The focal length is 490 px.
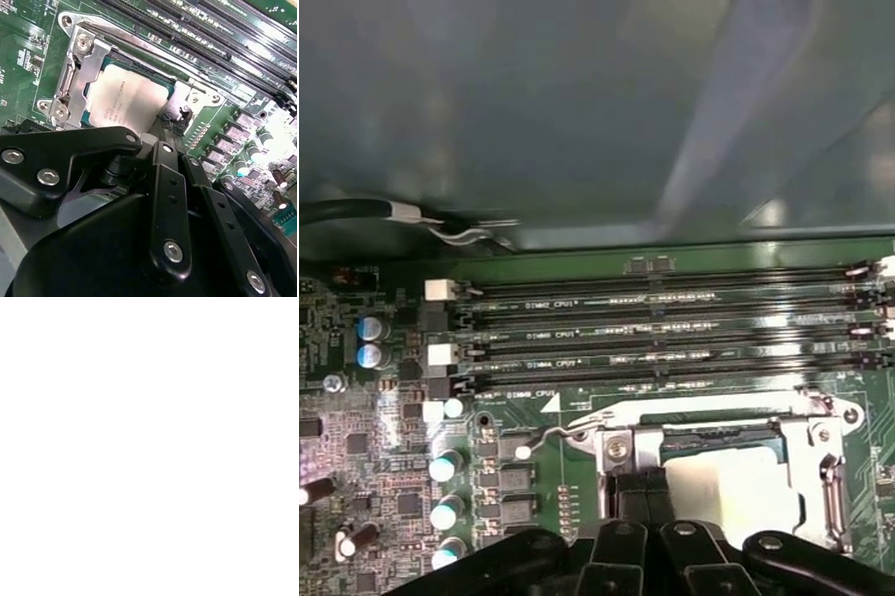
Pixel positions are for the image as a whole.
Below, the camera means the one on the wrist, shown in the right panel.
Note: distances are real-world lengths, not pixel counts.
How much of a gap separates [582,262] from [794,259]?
0.074 metres

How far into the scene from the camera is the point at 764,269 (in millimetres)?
171

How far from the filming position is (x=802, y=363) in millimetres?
168

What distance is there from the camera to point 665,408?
16.7 cm

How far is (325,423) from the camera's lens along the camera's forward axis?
168 mm

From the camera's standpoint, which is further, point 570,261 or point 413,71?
point 570,261

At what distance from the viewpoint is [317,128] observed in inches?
3.43

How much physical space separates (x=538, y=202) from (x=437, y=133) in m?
0.045

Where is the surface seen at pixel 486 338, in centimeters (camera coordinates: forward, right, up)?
(16.6, -3.7, -1.4)

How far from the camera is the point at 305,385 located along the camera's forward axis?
16.9 centimetres

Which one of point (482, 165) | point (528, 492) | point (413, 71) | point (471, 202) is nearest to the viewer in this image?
point (413, 71)

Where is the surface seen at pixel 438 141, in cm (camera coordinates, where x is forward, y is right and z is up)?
(9.4, -3.0, 3.0)

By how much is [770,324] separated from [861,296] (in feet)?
0.107

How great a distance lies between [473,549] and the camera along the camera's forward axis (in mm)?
163

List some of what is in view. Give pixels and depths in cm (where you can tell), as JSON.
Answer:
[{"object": "thin wire lever", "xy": [544, 437]}, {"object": "case wall", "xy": [592, 112], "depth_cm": 8.5}]

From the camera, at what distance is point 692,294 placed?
0.170 meters

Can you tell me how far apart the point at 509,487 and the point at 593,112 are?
12.2 centimetres

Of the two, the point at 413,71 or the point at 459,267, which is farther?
the point at 459,267
